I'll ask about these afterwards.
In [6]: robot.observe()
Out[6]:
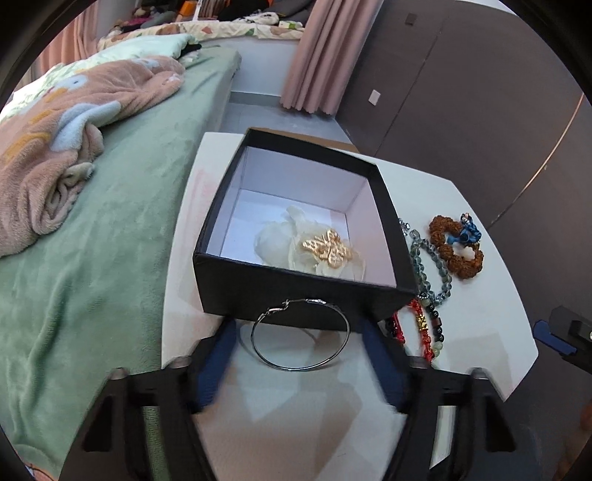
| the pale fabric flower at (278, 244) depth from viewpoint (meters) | 0.161 |
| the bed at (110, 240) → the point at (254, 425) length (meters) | 0.160 |
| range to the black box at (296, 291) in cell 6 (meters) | 0.098 |
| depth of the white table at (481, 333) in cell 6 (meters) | 0.171 |
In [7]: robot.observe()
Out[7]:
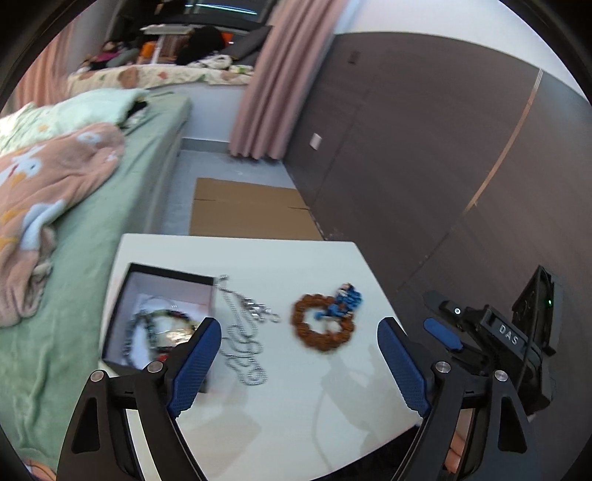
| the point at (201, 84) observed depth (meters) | 1.120 |
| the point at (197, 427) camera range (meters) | 0.164 |
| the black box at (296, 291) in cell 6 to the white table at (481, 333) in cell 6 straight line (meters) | 0.215 |
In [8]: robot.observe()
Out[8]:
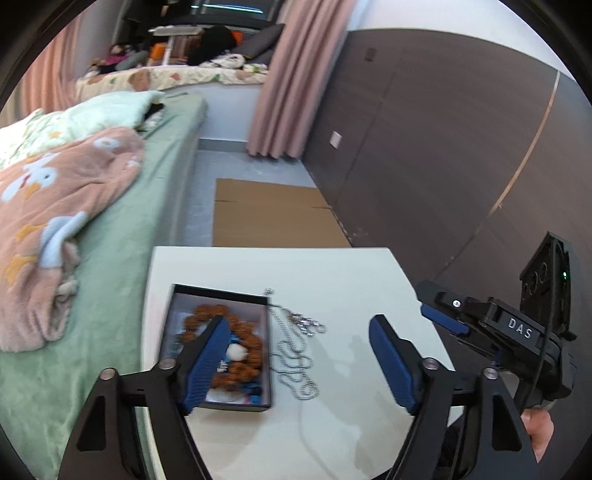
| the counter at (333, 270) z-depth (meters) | 0.373 |
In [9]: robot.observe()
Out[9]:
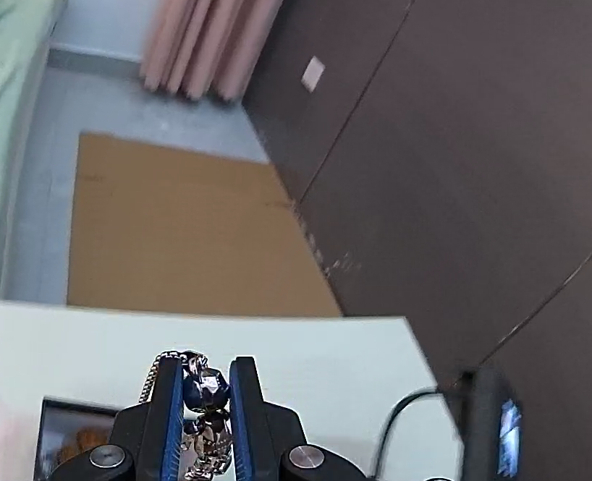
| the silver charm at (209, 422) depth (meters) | 0.112 |
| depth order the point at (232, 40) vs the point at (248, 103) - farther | point at (248, 103) |
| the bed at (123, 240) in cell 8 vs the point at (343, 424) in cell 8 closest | point at (343, 424) in cell 8 |
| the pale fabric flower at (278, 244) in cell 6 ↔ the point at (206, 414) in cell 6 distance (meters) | 0.119 |
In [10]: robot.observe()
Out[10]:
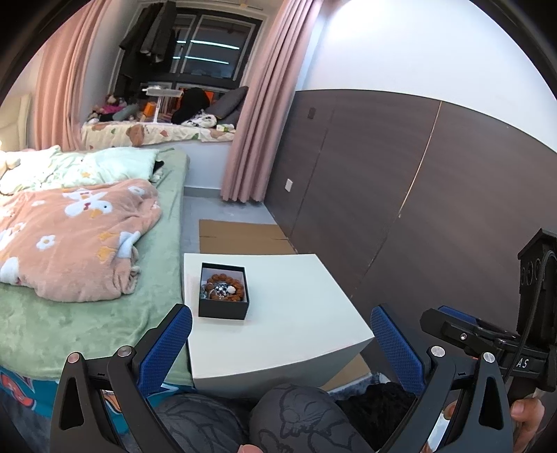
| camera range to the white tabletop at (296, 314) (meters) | 0.504 |
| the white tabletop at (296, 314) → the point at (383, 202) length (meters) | 0.669 |
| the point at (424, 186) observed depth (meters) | 0.681 |
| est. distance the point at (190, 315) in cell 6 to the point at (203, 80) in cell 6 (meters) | 0.562 |
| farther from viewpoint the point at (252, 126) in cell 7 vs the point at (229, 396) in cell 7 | point at (252, 126) in cell 7 |
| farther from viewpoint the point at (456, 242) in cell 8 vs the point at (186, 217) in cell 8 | point at (186, 217) in cell 8 |
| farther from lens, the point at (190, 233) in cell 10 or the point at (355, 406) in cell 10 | point at (190, 233) in cell 10 |
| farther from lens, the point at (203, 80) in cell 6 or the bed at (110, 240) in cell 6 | point at (203, 80) in cell 6 |
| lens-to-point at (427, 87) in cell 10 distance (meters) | 0.606 |
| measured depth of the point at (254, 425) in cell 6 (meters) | 0.094 |
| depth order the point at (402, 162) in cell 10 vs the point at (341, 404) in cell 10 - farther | point at (402, 162) in cell 10 |
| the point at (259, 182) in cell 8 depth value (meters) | 1.355 |
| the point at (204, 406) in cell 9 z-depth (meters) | 0.110 |
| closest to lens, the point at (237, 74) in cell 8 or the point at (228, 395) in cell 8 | point at (228, 395) in cell 8 |
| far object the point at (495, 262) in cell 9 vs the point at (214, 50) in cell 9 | point at (214, 50) in cell 9 |
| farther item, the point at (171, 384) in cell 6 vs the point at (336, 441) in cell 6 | point at (336, 441) in cell 6 |
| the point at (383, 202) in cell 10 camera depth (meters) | 0.876 |
